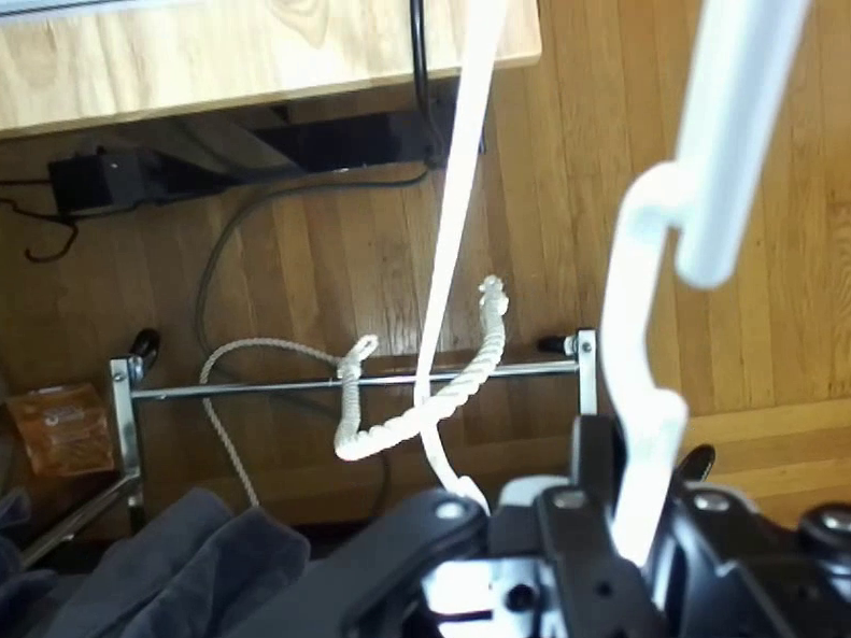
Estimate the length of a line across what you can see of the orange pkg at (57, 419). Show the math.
Real size ~ 15.1 cm
Edge pixels: (52, 387), (68, 475)
Size in pixels = sqrt((68 - 52)**2 + (475 - 387)**2) = 89 px
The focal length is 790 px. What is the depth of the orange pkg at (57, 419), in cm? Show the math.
Depth = focal length * real size / size in pixels = 790 * 15.1 / 89 = 134.0 cm
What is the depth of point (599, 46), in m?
1.241
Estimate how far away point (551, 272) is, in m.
1.296
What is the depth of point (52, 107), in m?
0.557
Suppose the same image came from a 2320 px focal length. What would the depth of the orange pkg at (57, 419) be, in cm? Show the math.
Depth = focal length * real size / size in pixels = 2320 * 15.1 / 89 = 393.6 cm
